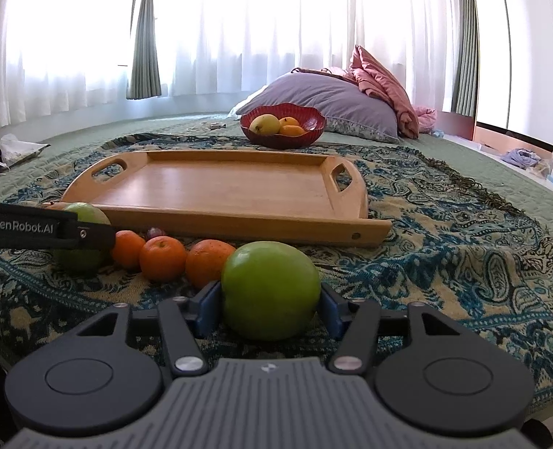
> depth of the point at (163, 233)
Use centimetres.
21.9 centimeters
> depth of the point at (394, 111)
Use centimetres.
96.5 centimeters
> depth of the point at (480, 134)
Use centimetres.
128.2 centimeters
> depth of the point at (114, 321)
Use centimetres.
7.5 centimeters
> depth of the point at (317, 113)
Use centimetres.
68.6 centimeters
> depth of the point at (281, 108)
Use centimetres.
73.3 centimeters
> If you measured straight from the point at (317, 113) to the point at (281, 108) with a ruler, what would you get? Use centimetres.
11.3 centimeters
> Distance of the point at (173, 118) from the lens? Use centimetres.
145.0 centimeters
